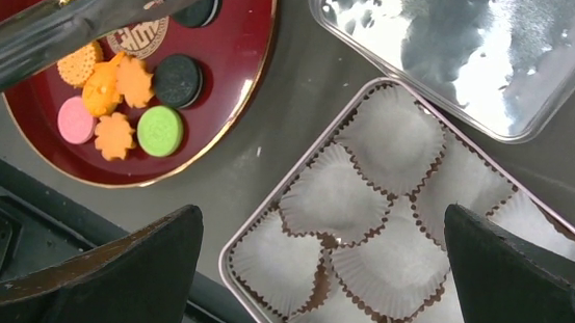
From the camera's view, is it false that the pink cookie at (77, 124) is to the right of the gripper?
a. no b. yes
b.

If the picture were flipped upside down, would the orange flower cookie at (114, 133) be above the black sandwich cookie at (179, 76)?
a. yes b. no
a.

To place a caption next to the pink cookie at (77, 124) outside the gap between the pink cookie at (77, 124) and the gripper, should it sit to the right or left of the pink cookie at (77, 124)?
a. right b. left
b.

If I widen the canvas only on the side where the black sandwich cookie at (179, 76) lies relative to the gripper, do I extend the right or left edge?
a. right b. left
b.

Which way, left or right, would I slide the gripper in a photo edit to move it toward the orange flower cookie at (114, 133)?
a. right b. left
b.

